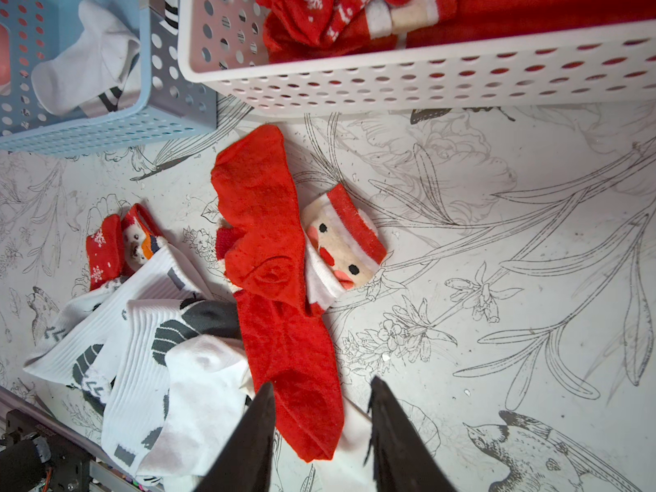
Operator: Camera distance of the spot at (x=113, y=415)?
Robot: 0.289 metres
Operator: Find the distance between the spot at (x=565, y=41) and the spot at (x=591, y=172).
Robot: 0.101 metres
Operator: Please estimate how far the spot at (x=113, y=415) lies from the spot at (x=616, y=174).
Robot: 0.467 metres
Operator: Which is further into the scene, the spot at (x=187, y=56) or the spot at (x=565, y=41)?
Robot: the spot at (x=187, y=56)
